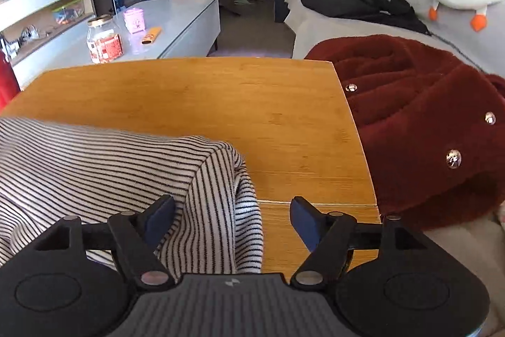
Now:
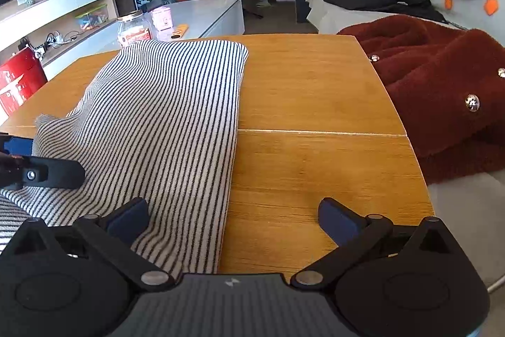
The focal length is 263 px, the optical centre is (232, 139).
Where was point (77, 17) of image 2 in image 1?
[53, 11]
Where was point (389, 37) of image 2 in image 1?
[370, 59]
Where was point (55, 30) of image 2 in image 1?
[30, 24]
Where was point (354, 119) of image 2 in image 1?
[321, 183]
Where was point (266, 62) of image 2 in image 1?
[232, 99]
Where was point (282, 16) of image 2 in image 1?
[260, 15]
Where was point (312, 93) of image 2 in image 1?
[279, 146]
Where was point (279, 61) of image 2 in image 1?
[246, 97]
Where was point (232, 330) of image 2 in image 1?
on the gripper
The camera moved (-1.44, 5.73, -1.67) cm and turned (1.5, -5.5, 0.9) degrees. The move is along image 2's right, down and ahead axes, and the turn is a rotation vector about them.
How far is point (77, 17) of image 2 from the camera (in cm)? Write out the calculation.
Match in image 1: (53, 11)
Lens distortion: too large to triangulate
Estimated depth ≈ 210.7 cm
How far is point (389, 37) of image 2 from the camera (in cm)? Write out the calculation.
Match in image 1: (370, 59)
Lens distortion: too large to triangulate
Estimated depth ≈ 42.0 cm
